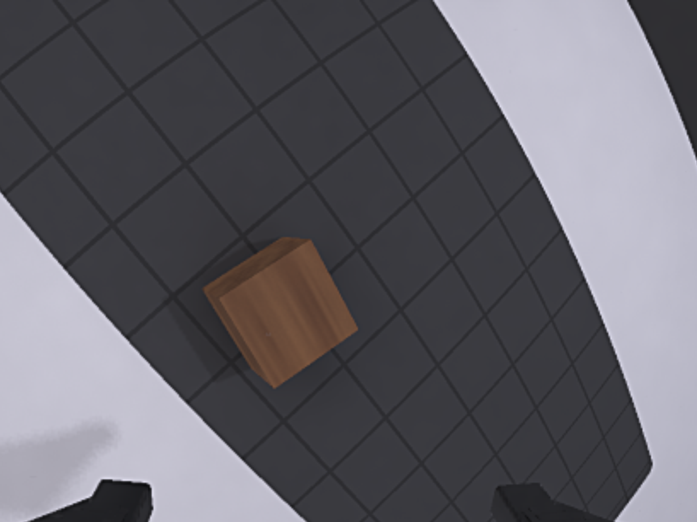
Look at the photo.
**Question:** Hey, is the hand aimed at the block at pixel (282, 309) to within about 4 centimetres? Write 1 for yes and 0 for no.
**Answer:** 1

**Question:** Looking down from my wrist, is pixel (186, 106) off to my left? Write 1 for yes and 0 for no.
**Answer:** 1

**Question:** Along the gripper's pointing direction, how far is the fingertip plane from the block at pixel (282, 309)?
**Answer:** 9.5 centimetres

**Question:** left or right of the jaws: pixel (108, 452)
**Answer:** left

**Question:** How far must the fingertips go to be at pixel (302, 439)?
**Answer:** 13.3 centimetres

